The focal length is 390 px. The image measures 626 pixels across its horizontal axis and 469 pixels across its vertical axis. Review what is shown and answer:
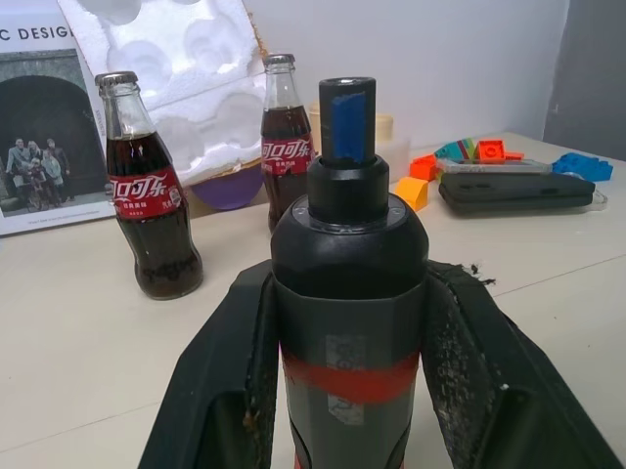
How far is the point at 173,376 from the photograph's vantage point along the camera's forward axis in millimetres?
65

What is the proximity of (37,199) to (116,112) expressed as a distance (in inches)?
10.80

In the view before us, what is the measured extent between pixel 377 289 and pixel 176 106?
404 millimetres

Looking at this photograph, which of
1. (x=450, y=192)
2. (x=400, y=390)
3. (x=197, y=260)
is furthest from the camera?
(x=450, y=192)

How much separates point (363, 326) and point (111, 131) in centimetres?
27.5

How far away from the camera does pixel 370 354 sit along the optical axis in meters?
0.080

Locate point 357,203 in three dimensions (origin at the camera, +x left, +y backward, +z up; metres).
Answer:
(-0.009, -0.076, 0.007)

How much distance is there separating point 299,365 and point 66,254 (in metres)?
0.425

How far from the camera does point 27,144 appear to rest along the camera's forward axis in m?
0.448

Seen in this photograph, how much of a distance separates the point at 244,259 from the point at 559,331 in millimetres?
269

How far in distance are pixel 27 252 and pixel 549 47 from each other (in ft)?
2.911

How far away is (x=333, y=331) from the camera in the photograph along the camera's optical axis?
0.079 metres

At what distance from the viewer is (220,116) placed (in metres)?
0.431

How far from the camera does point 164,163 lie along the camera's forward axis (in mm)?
297

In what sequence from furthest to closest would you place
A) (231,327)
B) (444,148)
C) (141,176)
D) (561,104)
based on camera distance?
(561,104)
(444,148)
(141,176)
(231,327)

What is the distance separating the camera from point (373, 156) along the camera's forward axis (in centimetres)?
7.8

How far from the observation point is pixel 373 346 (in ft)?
0.261

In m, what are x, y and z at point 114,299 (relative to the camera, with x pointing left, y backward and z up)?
(0.173, -0.334, -0.055)

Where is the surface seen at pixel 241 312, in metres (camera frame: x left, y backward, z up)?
(0.014, -0.073, -0.014)

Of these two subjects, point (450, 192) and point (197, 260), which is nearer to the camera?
point (197, 260)

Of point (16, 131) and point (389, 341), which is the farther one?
point (16, 131)

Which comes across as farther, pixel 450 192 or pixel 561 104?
pixel 561 104

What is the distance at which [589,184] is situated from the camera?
407mm
